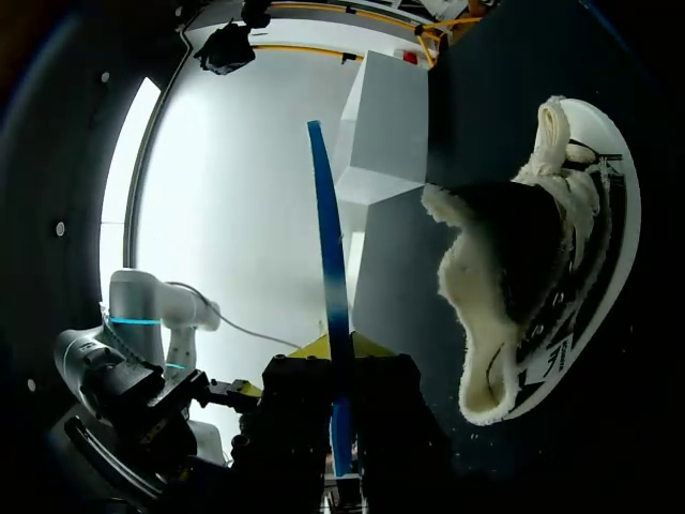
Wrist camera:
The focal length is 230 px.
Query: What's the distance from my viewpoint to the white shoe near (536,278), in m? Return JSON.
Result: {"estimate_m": 0.07}
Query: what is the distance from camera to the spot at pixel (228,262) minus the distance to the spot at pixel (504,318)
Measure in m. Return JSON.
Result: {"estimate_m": 1.39}
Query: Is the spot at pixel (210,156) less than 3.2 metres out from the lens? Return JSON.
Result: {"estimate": true}
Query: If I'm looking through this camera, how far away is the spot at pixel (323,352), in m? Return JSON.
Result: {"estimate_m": 0.09}
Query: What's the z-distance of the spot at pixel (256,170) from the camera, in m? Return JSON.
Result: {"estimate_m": 1.43}
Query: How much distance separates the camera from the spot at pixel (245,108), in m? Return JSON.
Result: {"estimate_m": 1.36}
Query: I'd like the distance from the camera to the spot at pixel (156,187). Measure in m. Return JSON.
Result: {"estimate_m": 1.33}
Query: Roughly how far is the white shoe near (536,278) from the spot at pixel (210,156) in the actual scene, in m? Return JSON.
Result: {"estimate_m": 1.85}
